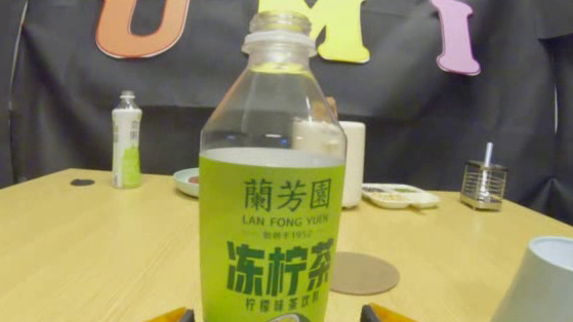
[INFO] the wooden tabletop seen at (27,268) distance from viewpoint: 8.9 inches.
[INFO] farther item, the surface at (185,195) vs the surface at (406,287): The surface at (185,195).
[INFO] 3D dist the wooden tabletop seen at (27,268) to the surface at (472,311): 16.3 inches.
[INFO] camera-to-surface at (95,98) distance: 31.0 inches.
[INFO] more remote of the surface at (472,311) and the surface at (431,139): The surface at (431,139).
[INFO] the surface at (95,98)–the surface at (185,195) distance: 18.8 inches.
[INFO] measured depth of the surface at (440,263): 13.2 inches.
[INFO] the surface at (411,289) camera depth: 10.7 inches.
